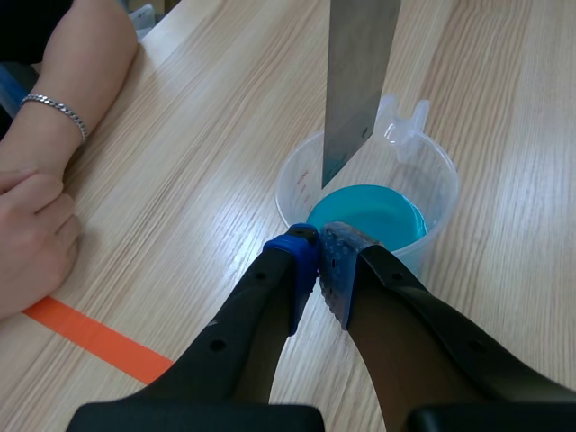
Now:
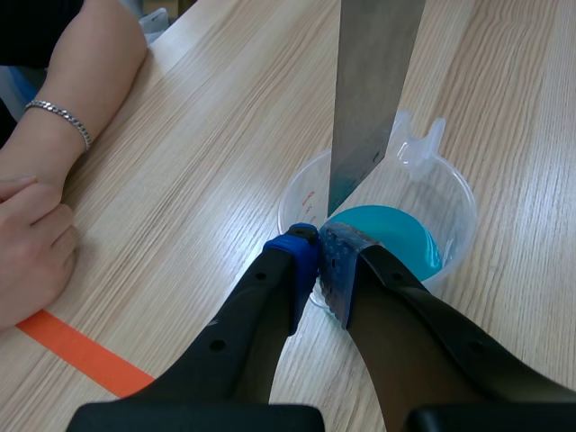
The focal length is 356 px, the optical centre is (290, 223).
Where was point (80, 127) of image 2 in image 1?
[77, 120]
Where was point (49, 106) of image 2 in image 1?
[46, 100]
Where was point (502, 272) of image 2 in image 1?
[485, 244]
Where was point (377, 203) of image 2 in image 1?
[367, 183]
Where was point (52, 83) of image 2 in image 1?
[47, 77]
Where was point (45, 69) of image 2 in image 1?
[37, 65]
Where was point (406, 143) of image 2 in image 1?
[392, 124]
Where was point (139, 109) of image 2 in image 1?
[134, 102]
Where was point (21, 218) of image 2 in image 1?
[25, 206]
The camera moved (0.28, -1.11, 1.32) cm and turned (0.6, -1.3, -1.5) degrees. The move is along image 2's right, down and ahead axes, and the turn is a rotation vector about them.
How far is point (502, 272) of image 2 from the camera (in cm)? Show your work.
Same point in image 1: (485, 244)
Lens distortion: small
Without the rotation = (485, 244) rotated by (-0.6, 1.3, 1.5) degrees = (495, 253)
Shift in y = 253 - 272 = -19 px
Pixels from centre = 253 - 223 = 30 px
Depth = (focal length · move down - pixels from centre · move ahead) / shift = (356 · (-1.11) - 30 · 1.32) / (-19) = (-395.16 - 39.6) / (-19) = -434.76 / (-19) = 22.9 cm
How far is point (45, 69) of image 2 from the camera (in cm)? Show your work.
Same point in image 1: (37, 65)
Lens distortion: small
Without the rotation = (37, 65) rotated by (-0.6, 1.3, 1.5) degrees = (54, 66)
Shift in x = 54 - 45 = 9 px, too small to triangulate
Estimated depth ≈ 44.4 cm
